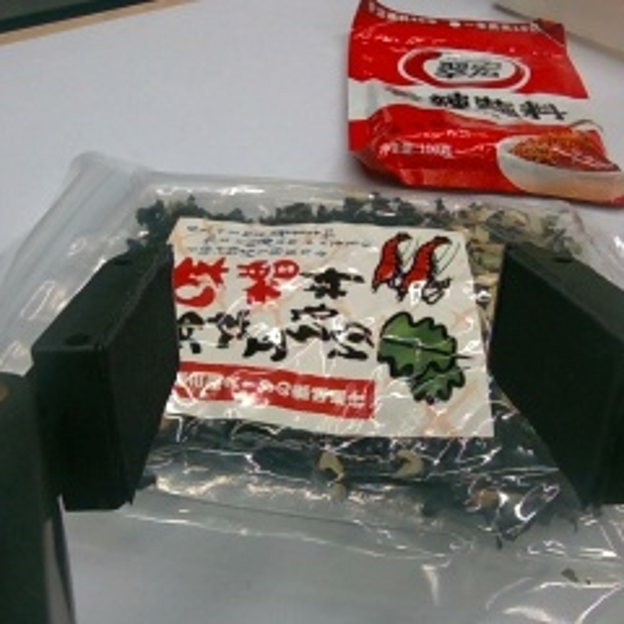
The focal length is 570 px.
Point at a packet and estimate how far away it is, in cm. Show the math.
Position in the image: (516, 100)
Opposite edges: (350, 88), (588, 113)
Span in pixels = sqrt((588 - 350)^2 + (113 - 88)^2) = 239 px
Real span: about 14.7 cm
Depth = focal length * real span / span in pixels = 570 * 14.7 / 239 = 35.1 cm
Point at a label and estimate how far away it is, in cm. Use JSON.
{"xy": [331, 323], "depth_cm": 19.5}
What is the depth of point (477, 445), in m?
0.165
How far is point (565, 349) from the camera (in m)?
0.088
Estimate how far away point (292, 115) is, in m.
0.341
